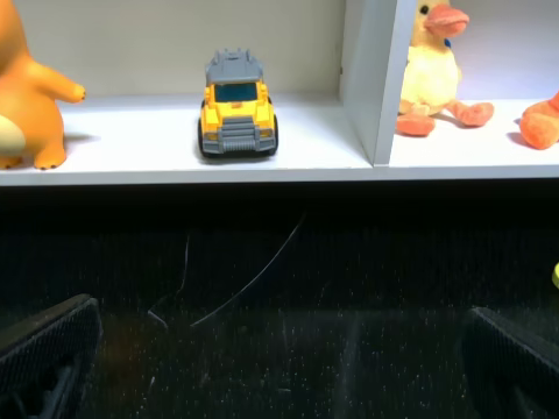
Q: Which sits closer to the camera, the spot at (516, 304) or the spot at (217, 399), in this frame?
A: the spot at (217, 399)
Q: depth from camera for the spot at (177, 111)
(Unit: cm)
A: about 40.1 cm
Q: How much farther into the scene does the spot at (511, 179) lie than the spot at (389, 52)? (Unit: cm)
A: about 18.9 cm
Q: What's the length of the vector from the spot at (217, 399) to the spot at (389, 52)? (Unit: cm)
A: about 25.7 cm
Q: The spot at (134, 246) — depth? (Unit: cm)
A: about 36.5 cm
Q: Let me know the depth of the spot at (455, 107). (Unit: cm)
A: about 35.1 cm
